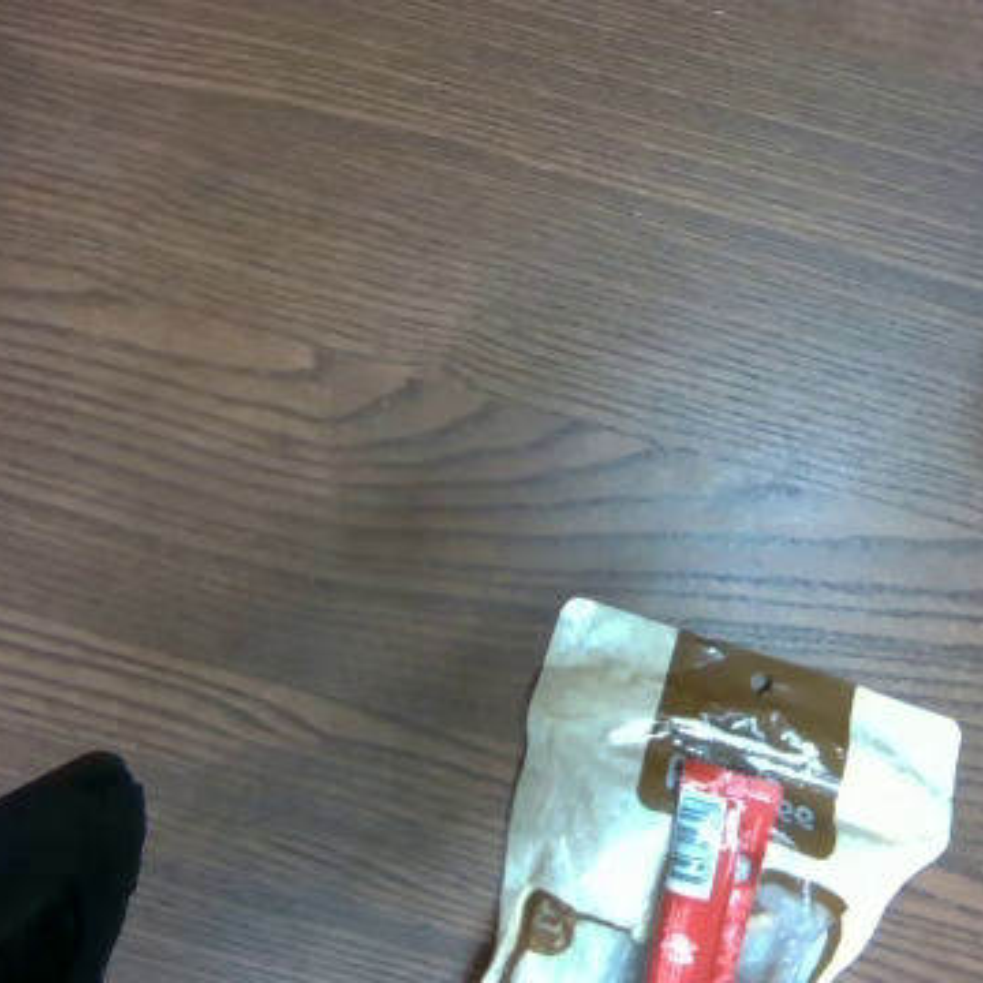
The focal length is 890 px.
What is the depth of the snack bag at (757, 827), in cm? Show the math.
Actual span ≈ 15.3 cm
Endpoints: (516, 787), (936, 857)
Span in pixels = √((936 - 516)² + (857 - 787)²) = 426 px
Distance from the camera = focal length · actual span / span in pixels = 890 · 15.3 / 426 = 32.0 cm
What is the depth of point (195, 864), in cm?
32.4
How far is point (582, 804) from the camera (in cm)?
30.9
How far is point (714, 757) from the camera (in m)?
0.30
